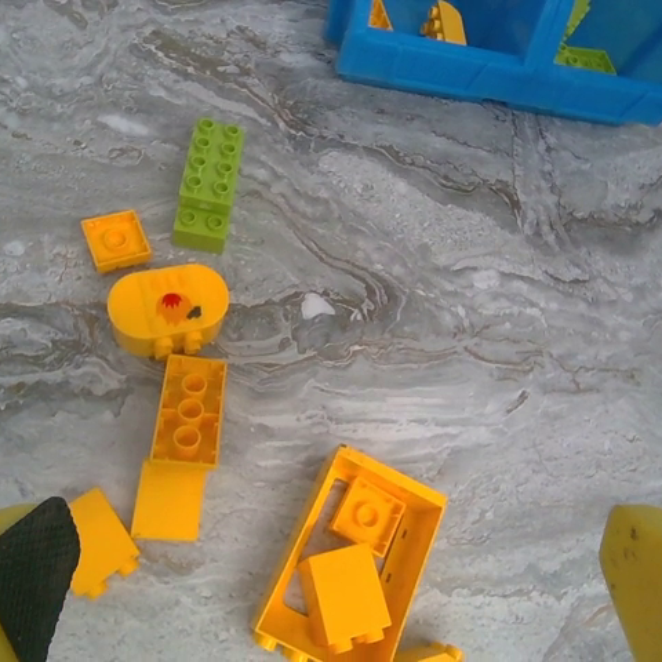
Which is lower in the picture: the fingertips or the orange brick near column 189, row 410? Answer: The fingertips.
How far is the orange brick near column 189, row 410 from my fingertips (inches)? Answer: 8.0
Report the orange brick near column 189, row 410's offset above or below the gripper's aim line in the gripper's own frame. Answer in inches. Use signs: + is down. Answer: +3.4
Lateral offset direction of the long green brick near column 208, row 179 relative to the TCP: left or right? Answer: left
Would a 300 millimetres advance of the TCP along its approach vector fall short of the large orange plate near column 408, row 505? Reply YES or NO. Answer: NO.
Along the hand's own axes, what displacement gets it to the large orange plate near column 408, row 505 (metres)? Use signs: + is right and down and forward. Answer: +0.043, +0.144, +0.161
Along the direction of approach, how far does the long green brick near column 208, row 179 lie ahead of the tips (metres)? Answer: 0.265
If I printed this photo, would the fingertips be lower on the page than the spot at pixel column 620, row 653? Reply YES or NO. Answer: NO.
